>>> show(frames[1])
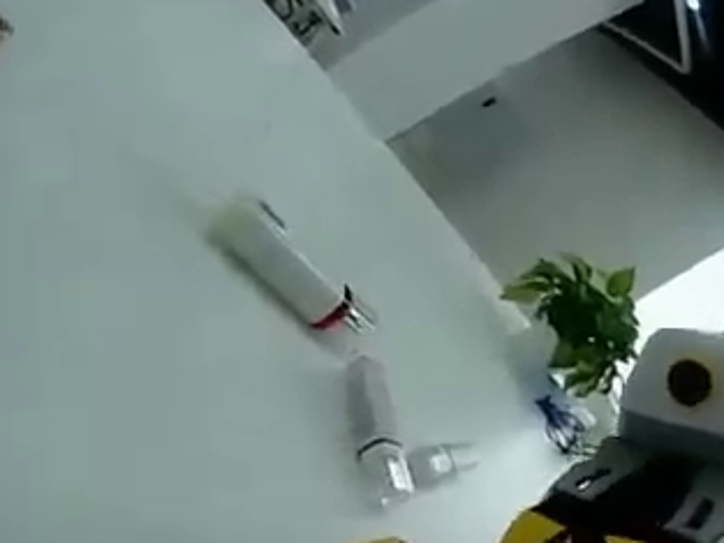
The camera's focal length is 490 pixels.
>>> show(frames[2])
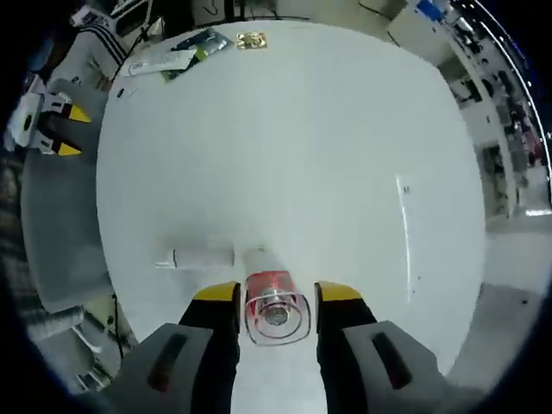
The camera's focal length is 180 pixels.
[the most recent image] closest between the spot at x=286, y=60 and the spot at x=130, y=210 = The spot at x=130, y=210
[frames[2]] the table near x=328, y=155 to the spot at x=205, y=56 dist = 0.32 meters
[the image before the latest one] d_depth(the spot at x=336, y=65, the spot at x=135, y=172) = 2.37 meters
